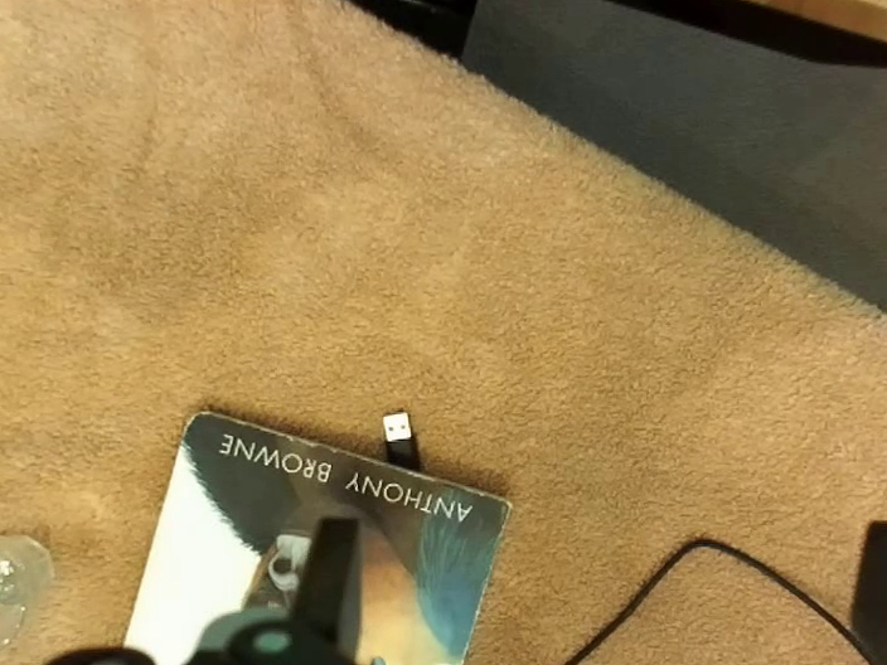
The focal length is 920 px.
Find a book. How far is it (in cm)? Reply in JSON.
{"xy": [263, 483], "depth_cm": 44.2}
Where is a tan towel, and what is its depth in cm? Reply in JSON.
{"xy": [23, 224], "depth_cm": 43.6}
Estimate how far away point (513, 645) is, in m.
0.473
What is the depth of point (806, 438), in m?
0.478
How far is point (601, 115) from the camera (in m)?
1.194
